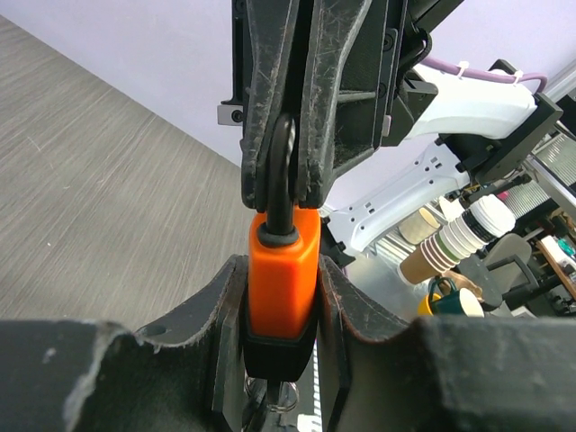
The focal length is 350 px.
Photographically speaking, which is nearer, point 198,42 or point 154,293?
point 154,293

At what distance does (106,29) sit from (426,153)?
60.5cm

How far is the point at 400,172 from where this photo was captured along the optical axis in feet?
1.653

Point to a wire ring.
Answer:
(277, 397)

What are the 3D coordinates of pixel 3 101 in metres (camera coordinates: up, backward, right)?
(0.164, -0.491, -0.401)

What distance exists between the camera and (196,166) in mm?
670

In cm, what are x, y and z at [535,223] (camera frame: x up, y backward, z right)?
(-7.1, -429.2, 303.4)

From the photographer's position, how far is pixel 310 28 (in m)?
0.097

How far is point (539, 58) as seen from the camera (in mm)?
644

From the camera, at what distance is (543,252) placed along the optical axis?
105.05 inches

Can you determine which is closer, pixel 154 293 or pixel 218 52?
pixel 154 293

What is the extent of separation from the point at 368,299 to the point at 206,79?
69.1 centimetres

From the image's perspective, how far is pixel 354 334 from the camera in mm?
66

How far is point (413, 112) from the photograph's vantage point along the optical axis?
0.893ft

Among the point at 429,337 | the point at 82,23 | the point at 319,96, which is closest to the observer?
the point at 429,337

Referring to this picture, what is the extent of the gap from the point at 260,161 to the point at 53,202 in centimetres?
46.3

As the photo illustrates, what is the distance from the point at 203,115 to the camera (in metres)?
0.738

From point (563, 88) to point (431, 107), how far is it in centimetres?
55.8

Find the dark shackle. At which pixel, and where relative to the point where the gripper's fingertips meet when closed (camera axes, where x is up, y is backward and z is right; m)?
(283, 171), offset (0.029, 0.067, 0.002)
